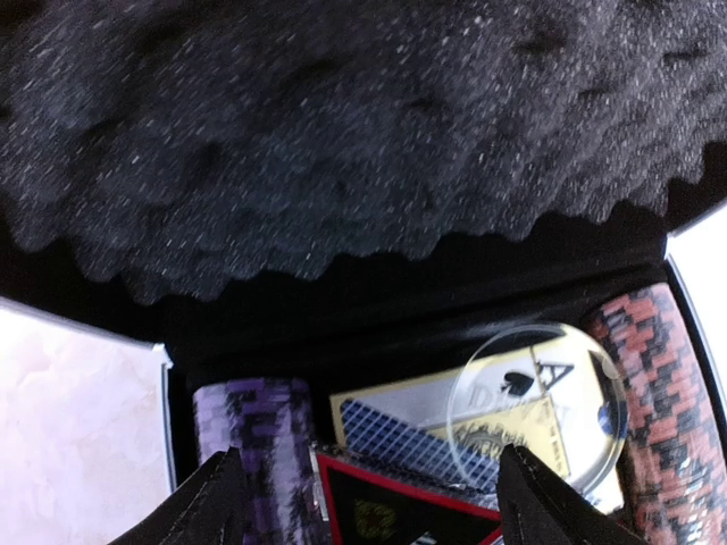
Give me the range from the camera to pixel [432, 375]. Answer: 12.5 cm
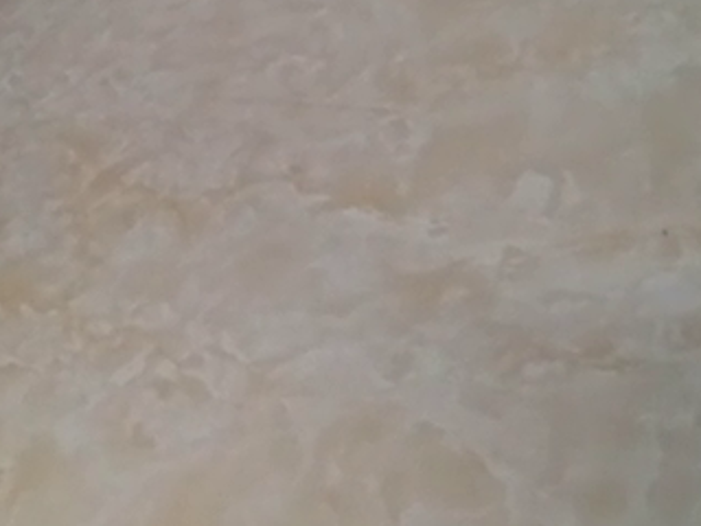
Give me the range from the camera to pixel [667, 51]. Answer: 37.1 cm
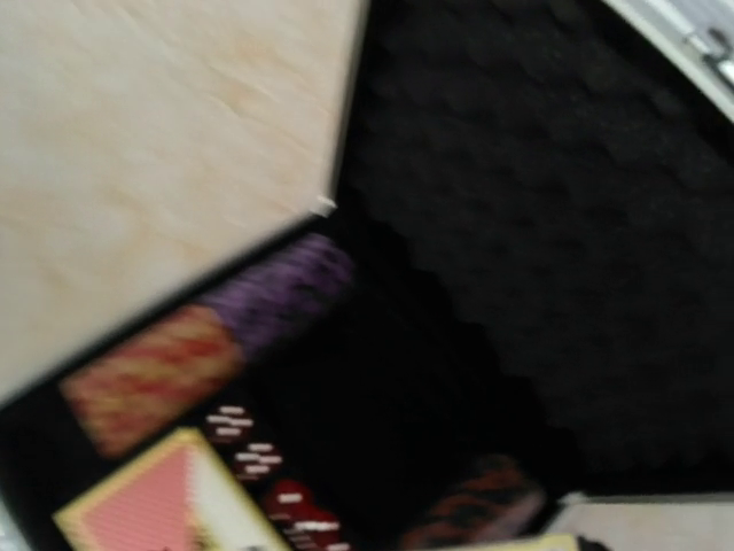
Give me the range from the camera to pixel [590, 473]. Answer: 25.8 cm
